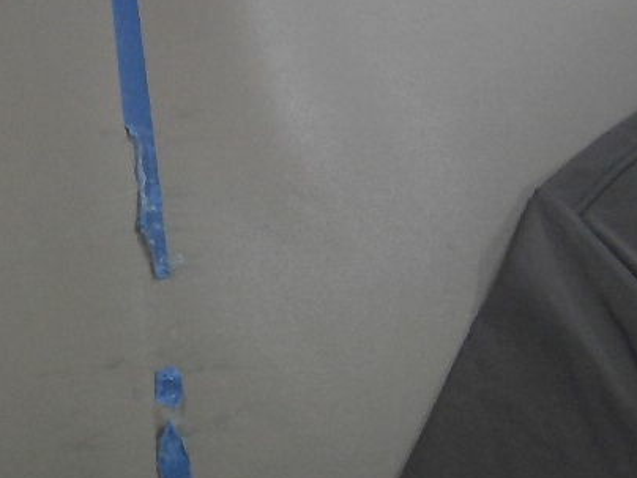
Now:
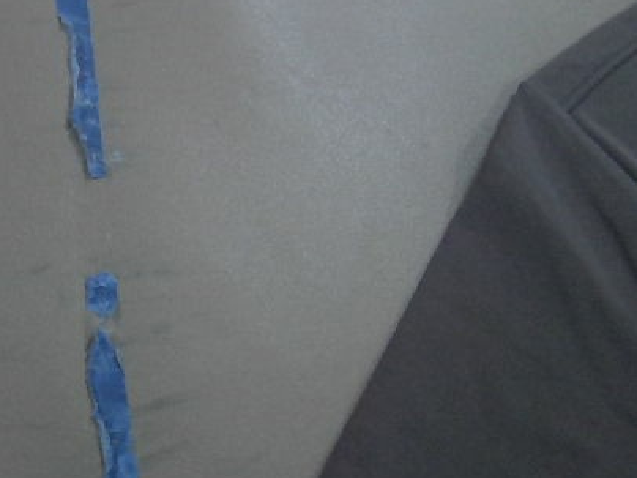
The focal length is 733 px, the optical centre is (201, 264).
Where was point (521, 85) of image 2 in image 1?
[536, 190]
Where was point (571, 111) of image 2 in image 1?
[581, 214]
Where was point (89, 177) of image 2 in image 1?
[155, 278]
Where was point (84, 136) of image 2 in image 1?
[151, 240]
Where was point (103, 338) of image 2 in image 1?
[171, 428]
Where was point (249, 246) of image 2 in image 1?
[297, 343]
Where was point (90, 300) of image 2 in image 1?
[159, 393]
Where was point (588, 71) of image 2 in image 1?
[597, 176]
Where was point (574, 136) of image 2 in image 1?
[585, 238]
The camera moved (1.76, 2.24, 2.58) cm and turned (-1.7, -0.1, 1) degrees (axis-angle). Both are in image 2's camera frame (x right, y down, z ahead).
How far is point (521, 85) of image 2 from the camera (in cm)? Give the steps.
Same point in image 1: (536, 190)
Lens distortion: small
Without the rotation = (536, 190) rotated by (1.7, 0.1, -1) degrees = (537, 162)
Shift in y = 162 − 85 = 77 px
Pixels from centre = 162 − 264 = -102 px
Depth = (focal length × move down − pixels from centre × move ahead) / shift = (733 × 2.24 − (-102) × 2.58) / 77 = (1641.92 − (-263.16)) / 77 = 1905.08 / 77 = 24.7 cm
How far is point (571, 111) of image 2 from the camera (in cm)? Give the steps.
Same point in image 1: (581, 214)
Lens distortion: small
Without the rotation = (581, 214) rotated by (1.7, 0.1, -1) degrees = (582, 185)
Shift in y = 185 − 111 = 74 px
Pixels from centre = 185 − 264 = -79 px
Depth = (focal length × move down − pixels from centre × move ahead) / shift = (733 × 2.24 − (-79) × 2.58) / 74 = (1641.92 − (-203.82)) / 74 = 1845.74 / 74 = 24.9 cm
